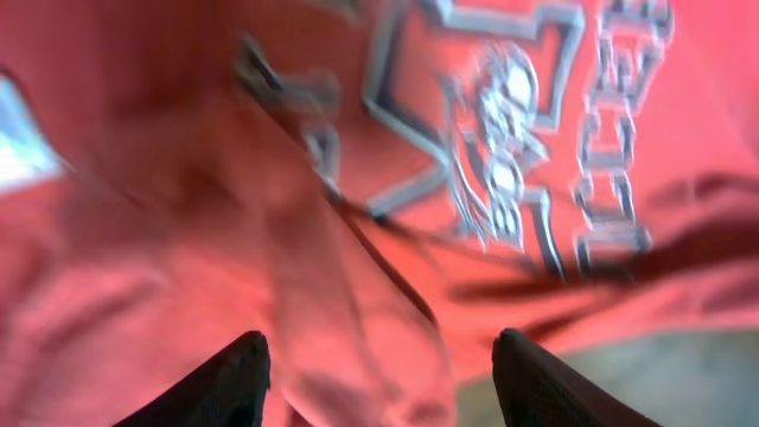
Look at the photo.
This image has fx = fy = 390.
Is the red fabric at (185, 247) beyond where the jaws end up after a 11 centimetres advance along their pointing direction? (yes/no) no
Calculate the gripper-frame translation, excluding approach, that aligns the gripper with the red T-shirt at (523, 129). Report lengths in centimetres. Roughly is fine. About 7 centimetres right and 2 centimetres up.
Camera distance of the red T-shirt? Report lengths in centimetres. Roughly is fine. 20 centimetres, roughly.
